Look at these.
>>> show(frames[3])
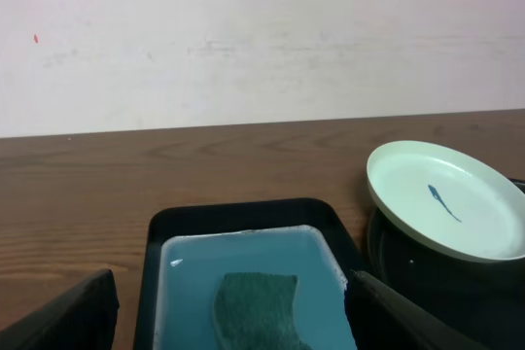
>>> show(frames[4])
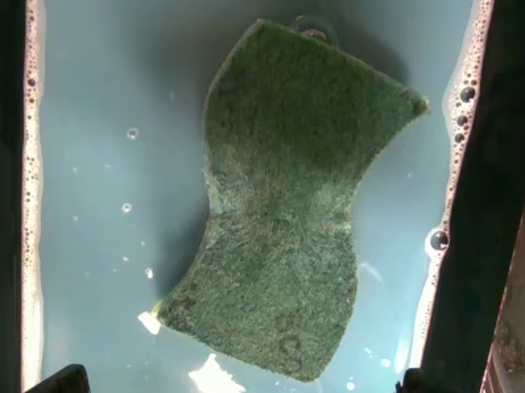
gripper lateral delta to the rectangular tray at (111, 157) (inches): left 2.0
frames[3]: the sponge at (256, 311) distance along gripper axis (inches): 3.9
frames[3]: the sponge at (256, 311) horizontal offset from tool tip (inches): right 0.8
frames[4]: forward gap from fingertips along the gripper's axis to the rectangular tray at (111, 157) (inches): 3.7
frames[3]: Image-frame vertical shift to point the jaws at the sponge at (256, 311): down
